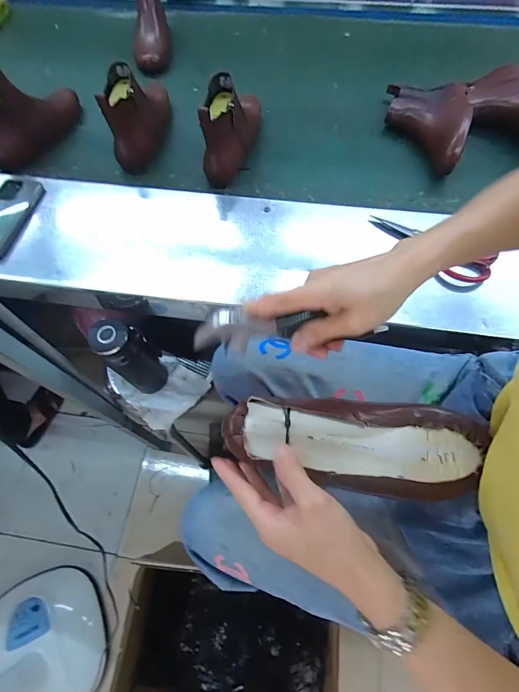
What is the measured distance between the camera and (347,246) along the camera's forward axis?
0.57 metres

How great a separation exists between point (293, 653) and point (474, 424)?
781 mm

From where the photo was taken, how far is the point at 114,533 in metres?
1.06

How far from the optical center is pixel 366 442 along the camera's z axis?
313 mm

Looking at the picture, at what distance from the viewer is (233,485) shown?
296mm

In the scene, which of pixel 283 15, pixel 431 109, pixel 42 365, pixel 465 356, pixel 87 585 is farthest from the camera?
pixel 87 585

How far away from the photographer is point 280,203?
0.61 metres

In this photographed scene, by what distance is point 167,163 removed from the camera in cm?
71.8

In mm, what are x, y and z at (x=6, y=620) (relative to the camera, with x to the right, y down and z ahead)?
(-695, 752, 932)

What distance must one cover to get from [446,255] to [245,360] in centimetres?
24.3

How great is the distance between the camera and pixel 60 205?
61.3cm

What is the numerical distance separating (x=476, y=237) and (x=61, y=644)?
4.242ft

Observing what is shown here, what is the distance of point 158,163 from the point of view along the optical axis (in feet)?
2.33

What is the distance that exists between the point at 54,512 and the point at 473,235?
4.266 ft

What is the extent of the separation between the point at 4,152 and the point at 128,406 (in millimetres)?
563

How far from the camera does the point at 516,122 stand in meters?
0.67

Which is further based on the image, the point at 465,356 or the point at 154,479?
the point at 154,479

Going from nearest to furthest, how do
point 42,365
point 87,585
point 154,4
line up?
point 42,365
point 154,4
point 87,585

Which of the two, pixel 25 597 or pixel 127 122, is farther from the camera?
pixel 25 597

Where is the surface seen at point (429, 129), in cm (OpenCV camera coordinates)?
(35.1, -44.7, 70.1)

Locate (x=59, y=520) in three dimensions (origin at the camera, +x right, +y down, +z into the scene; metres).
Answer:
(-0.624, 0.545, 1.063)

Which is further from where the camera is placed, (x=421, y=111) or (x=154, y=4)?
(x=154, y=4)

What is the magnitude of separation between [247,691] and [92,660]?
45.6 cm
